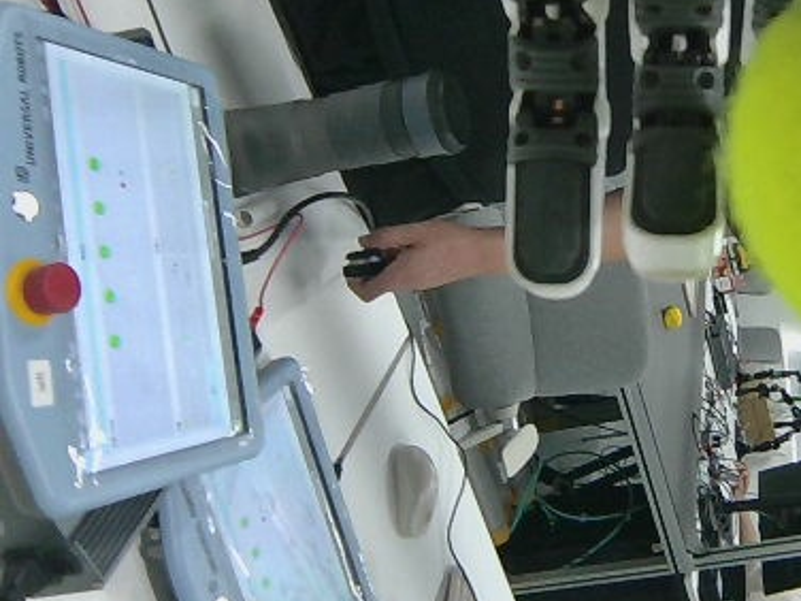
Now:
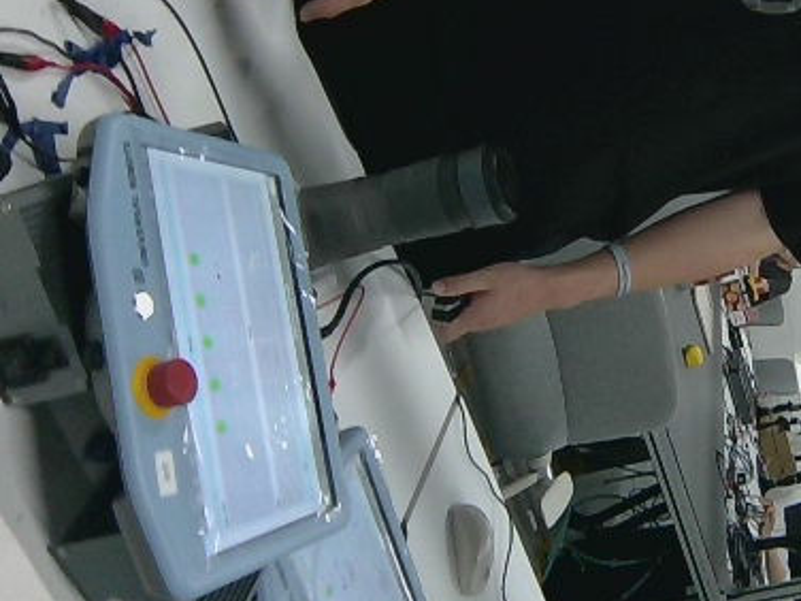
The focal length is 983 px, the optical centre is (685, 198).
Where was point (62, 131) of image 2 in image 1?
out of view
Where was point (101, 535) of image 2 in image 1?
out of view
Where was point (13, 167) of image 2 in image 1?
out of view
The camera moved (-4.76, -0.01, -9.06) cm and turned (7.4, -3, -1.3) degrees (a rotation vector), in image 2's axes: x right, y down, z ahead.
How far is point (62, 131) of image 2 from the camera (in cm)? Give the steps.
Same point in image 1: out of view, so can't triangulate
Depth by eye ≈ 64.8 cm
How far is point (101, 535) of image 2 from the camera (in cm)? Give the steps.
Same point in image 1: out of view, so can't triangulate
Depth by eye ≈ 54.9 cm
